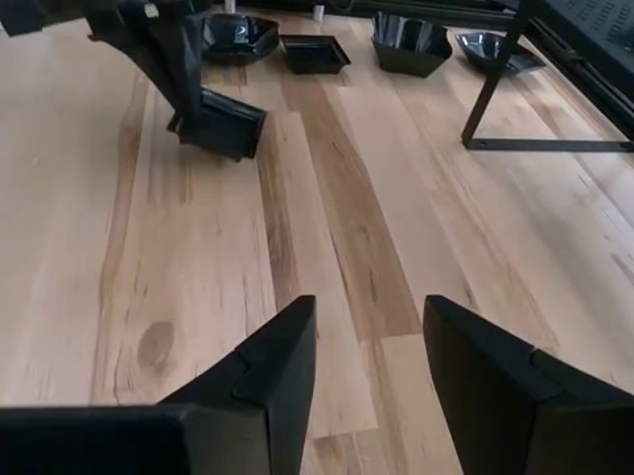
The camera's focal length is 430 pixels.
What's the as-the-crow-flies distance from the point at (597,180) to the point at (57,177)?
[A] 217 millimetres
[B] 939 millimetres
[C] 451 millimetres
[C]
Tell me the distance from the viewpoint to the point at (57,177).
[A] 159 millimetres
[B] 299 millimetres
[B]
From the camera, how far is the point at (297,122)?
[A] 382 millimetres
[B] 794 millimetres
[A]
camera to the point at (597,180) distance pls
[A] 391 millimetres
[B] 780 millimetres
[A]
